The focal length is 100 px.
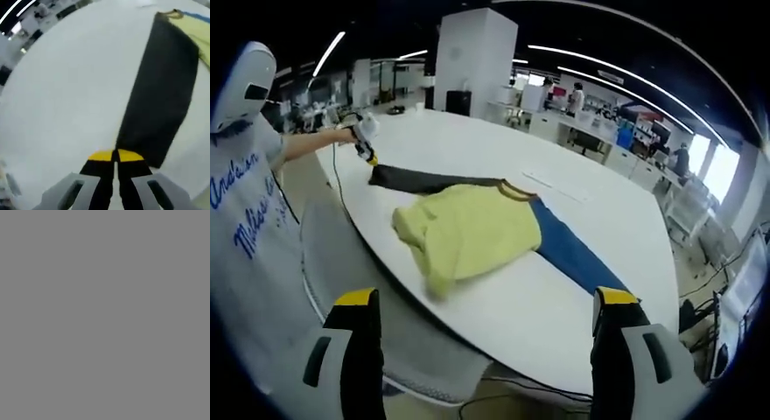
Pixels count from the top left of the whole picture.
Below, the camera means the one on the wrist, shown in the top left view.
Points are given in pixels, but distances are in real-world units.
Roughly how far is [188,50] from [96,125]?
27.1cm

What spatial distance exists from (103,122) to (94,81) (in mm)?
91

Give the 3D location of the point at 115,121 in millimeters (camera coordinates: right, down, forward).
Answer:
(18, 29, 173)

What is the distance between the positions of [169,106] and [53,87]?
288 millimetres

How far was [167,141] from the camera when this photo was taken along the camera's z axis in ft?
0.443

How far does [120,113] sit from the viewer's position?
0.571 ft

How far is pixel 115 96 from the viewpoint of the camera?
188 mm

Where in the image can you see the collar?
(171, 14)

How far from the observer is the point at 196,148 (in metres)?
0.106

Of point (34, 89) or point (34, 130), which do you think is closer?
point (34, 130)

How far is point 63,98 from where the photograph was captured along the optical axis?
9.23 inches

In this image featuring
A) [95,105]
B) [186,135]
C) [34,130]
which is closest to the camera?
[186,135]

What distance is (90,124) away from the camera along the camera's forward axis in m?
0.188

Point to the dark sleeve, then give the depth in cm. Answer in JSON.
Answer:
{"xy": [162, 89], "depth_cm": 15.9}

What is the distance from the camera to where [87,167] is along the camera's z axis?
0.234ft

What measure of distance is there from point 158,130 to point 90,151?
121 mm

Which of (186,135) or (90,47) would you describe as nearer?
(186,135)

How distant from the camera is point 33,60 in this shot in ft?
1.405

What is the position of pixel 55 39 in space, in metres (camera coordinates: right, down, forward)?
(-0.267, -0.335, 0.409)
